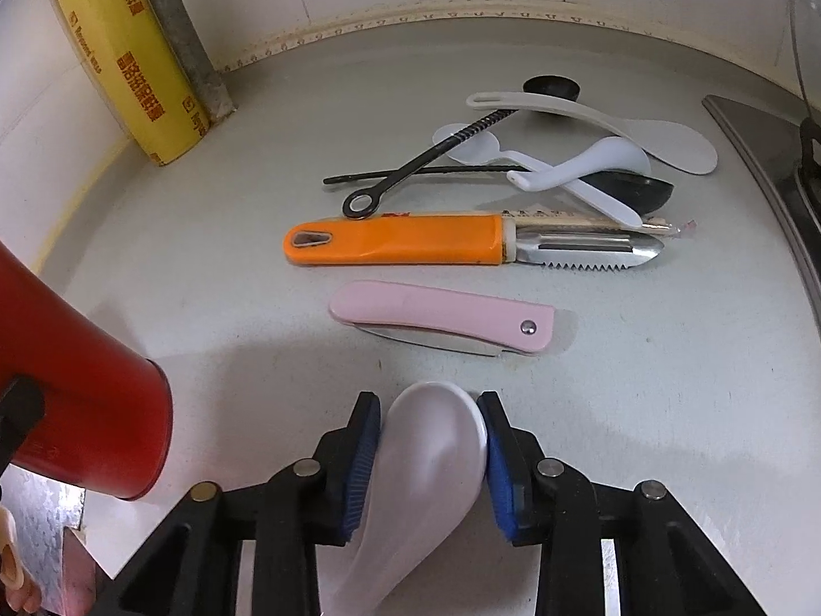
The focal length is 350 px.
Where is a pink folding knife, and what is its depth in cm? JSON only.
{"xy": [447, 315], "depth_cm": 14.4}
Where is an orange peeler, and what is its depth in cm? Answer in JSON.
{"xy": [407, 244], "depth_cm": 16.0}
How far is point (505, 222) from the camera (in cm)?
15.2
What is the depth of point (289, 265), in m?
0.182
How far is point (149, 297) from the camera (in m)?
0.195
